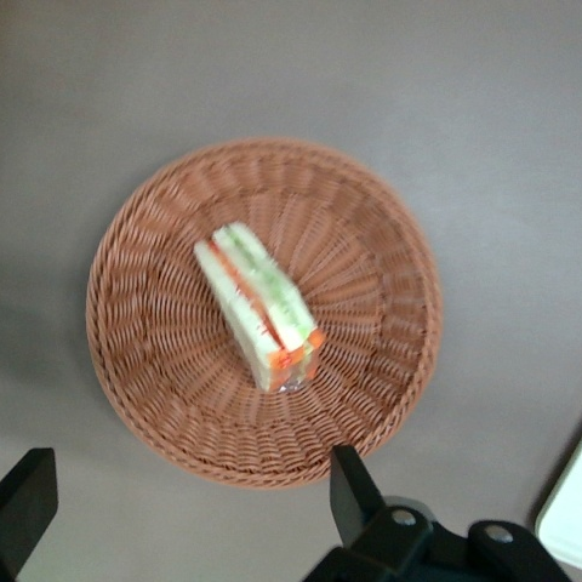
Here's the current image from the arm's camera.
left or right for the sandwich located at (256, 304) Answer: right
Looking at this wrist-camera photo, should the end effector go up or down to be pointed right at the sandwich located at (256, 304)? Answer: up
Distance the end effector must still advance to come level with the sandwich located at (256, 304) (inches)? Answer: around 6.8 in
